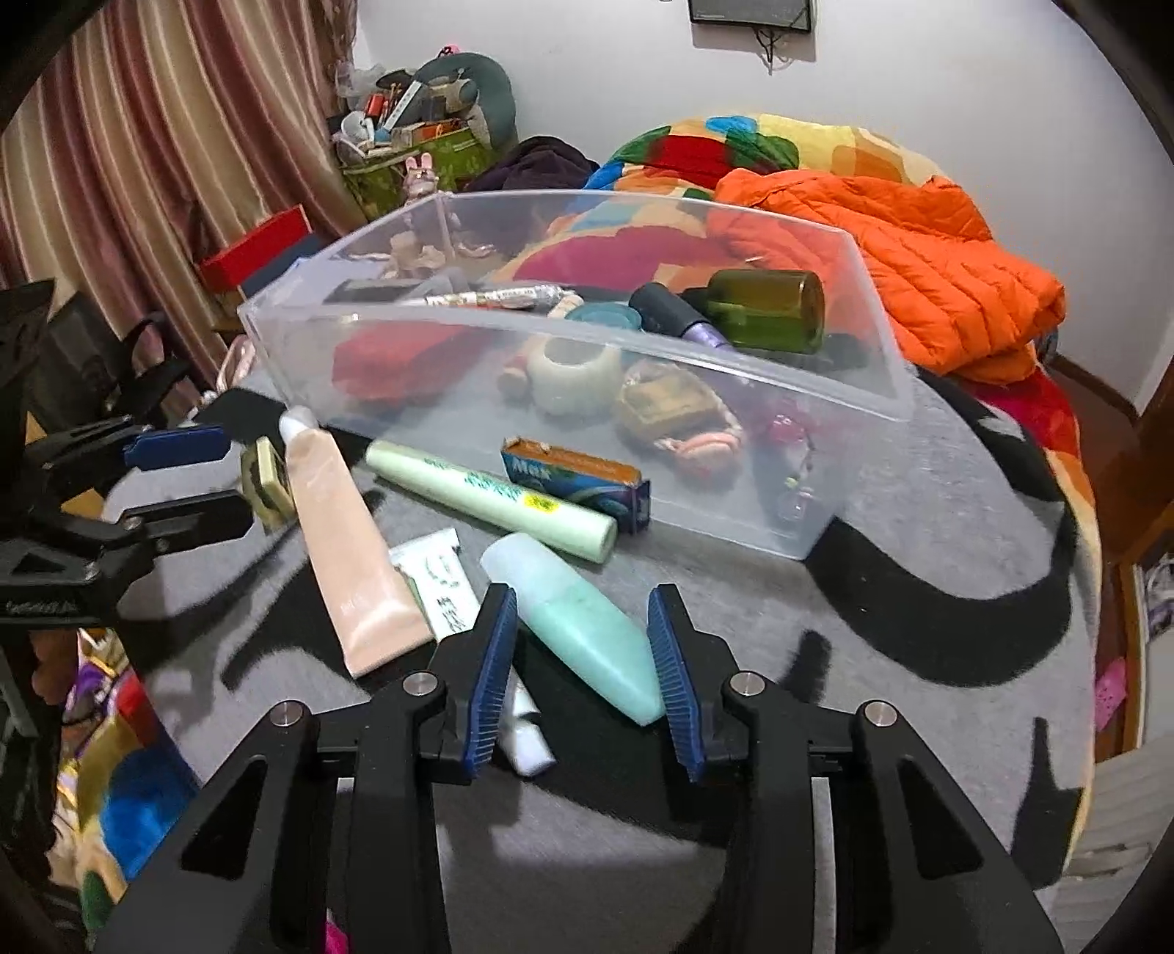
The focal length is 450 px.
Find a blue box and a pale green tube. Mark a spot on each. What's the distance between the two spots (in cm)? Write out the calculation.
Blue box: pixel (577, 489), depth ≈ 14.6 cm
Pale green tube: pixel (492, 492), depth ≈ 15.2 cm
Difference in the image plane ≈ 2.9 cm
Depth difference = 15.2 − 14.6 = 0.6 cm
Straight-line distance = √(difference in the image plane² + depth difference²) = √(2.9² + 0.6²) = 3.0 cm
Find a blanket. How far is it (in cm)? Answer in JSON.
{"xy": [918, 588], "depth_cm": 12.8}
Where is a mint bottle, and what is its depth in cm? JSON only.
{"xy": [580, 632], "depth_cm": 11.7}
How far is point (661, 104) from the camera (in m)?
1.172
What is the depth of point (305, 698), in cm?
11.7
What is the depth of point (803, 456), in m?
0.109
